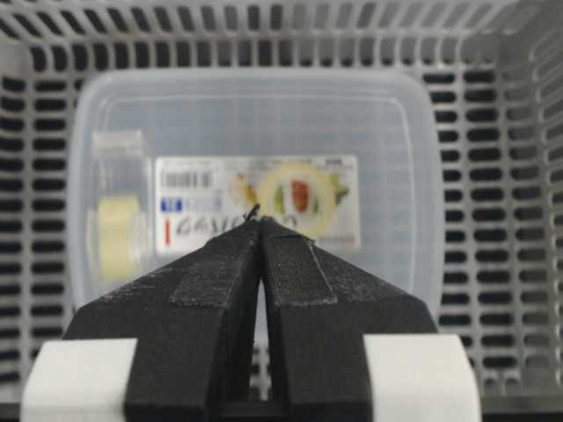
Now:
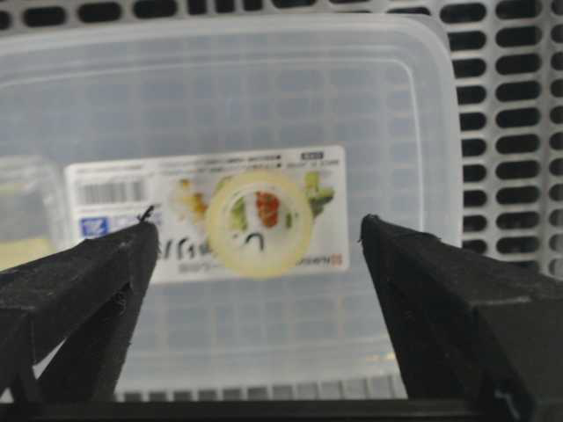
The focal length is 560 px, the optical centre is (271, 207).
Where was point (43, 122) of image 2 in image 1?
[143, 129]
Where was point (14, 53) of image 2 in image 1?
[130, 81]
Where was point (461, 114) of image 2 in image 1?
[441, 171]
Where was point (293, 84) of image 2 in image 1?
[321, 113]
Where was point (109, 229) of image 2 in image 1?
[182, 207]
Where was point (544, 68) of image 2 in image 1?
[501, 138]
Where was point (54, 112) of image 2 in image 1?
[152, 123]
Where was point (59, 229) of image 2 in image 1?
[147, 200]
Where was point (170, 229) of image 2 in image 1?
[227, 209]
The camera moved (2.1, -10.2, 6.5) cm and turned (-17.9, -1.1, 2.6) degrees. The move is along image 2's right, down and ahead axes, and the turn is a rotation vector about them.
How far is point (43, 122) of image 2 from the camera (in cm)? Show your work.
Same point in image 1: (143, 129)
Lens distortion: small
Without the rotation = (143, 129) rotated by (17.9, 1.1, -2.6) degrees = (134, -57)
Disparity in y = -57 - 122 = -179 px
Pixels from centre = -57 - 207 = -264 px
Depth = (focal length * move down - pixels from centre * move ahead) / disparity = (560 * (-10.2) - (-264) * 6.5) / (-179) = (-5712 - (-1716)) / (-179) = -3996 / (-179) = 22.3 cm
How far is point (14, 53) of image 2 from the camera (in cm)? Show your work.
Same point in image 1: (130, 81)
Lens distortion: small
Without the rotation = (130, 81) rotated by (17.9, 1.1, -2.6) degrees = (113, -115)
Disparity in y = -115 - 53 = -168 px
Pixels from centre = -115 - 207 = -322 px
Depth = (focal length * move down - pixels from centre * move ahead) / disparity = (560 * (-10.2) - (-322) * 6.5) / (-168) = (-5712 - (-2093)) / (-168) = -3619 / (-168) = 21.5 cm
